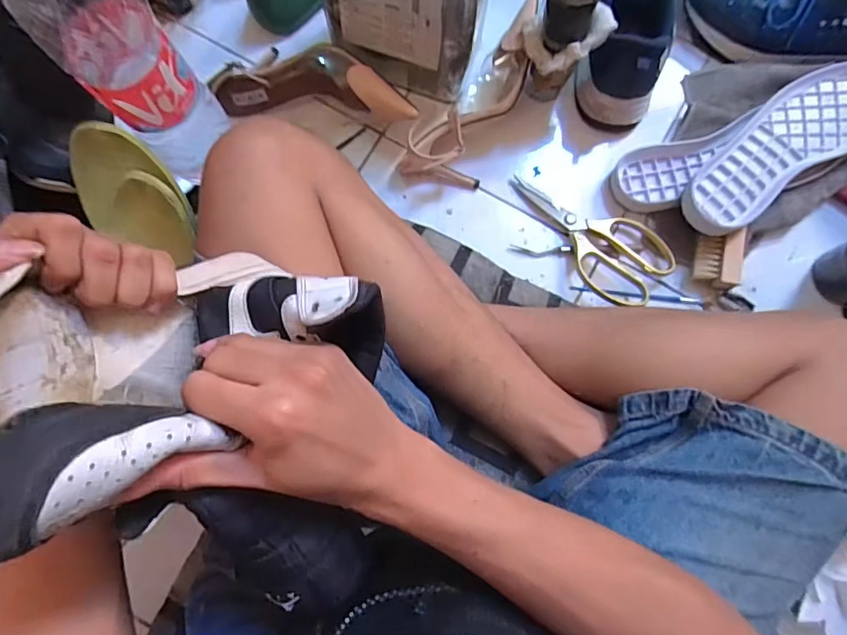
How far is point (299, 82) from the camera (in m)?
0.542
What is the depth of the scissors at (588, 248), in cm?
57.7
